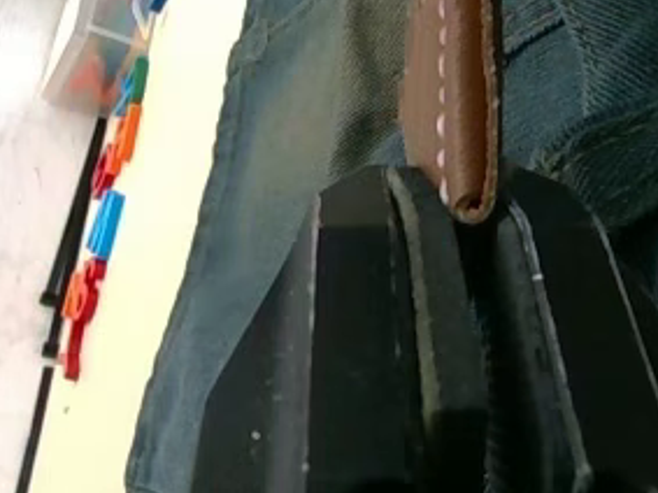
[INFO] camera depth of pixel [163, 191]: 51.6 cm
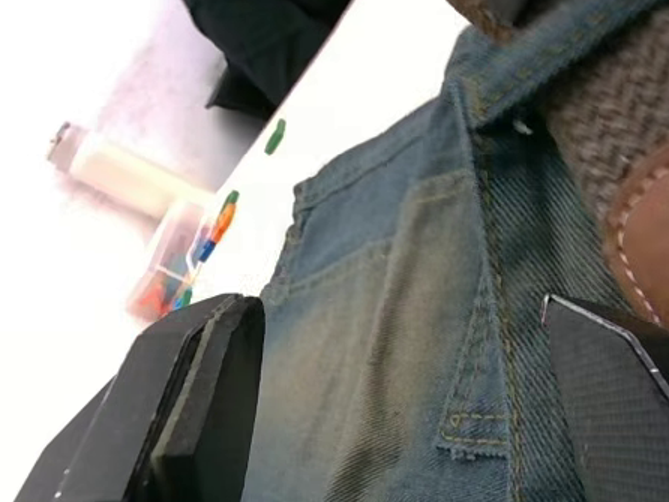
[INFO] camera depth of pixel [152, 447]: 6.1 cm
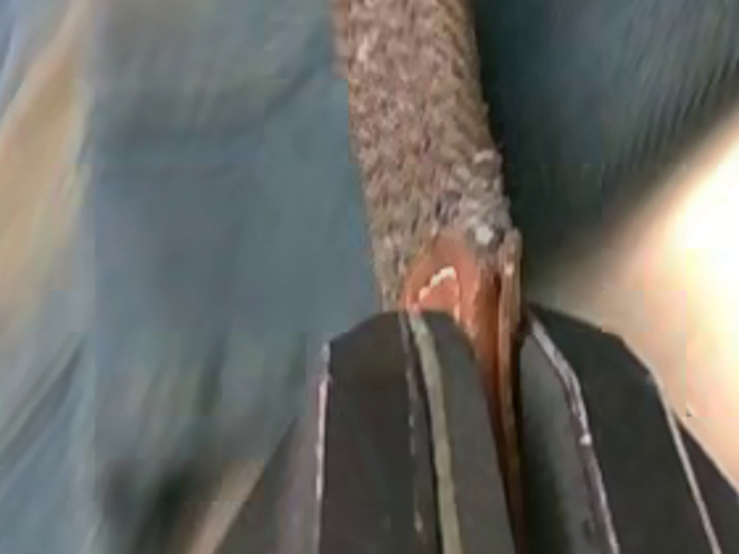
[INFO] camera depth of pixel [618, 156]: 12.1 cm
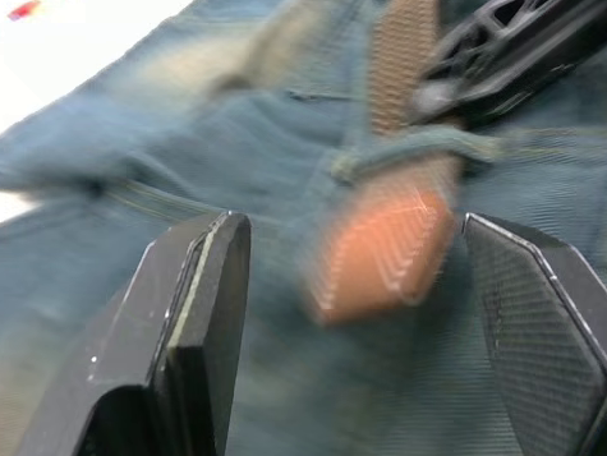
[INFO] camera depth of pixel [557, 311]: 6.6 cm
